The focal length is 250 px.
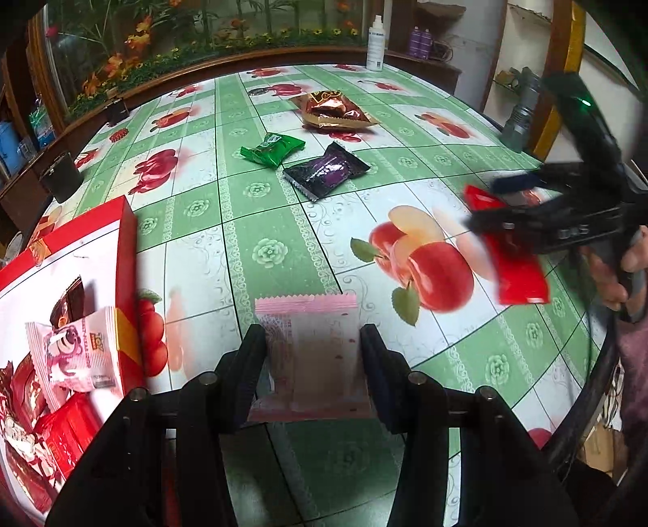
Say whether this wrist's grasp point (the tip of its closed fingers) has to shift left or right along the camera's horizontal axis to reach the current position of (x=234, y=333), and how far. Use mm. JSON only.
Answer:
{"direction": "left", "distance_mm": 42}

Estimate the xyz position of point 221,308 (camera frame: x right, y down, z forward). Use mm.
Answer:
(-53, 25, 138)

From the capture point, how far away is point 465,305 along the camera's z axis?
0.137 metres

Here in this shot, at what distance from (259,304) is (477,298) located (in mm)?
138

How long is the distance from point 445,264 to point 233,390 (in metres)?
0.151

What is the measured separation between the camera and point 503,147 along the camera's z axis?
284 millimetres

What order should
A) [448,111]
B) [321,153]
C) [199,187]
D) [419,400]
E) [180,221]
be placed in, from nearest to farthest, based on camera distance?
1. [419,400]
2. [180,221]
3. [199,187]
4. [321,153]
5. [448,111]

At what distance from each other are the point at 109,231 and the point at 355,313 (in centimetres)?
21.6

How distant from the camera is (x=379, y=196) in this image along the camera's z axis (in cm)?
19.3

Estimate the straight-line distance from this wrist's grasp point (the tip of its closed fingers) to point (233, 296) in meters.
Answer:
0.051

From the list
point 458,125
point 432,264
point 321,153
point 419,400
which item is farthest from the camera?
point 458,125

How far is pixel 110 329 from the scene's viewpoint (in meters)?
0.097

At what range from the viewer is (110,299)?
0.133 metres

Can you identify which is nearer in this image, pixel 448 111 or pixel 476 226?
pixel 476 226

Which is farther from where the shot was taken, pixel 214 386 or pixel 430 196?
pixel 430 196

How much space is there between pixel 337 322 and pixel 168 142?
323 mm

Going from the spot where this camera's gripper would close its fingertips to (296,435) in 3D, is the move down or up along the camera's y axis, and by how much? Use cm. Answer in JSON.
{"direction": "down", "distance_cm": 4.6}

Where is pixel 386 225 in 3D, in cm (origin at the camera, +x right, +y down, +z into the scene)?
(5.4, -3.0, 17.4)

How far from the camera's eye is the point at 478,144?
0.273 meters

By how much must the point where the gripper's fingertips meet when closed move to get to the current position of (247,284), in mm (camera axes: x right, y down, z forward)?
(-39, -24, 17)

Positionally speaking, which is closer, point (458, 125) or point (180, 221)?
point (180, 221)

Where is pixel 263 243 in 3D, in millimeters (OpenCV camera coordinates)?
(-33, -15, 164)

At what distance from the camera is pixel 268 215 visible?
0.179 meters

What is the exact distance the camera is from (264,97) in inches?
13.70

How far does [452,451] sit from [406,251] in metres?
0.130

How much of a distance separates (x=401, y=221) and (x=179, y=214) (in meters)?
0.177

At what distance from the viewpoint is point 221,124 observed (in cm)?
28.4
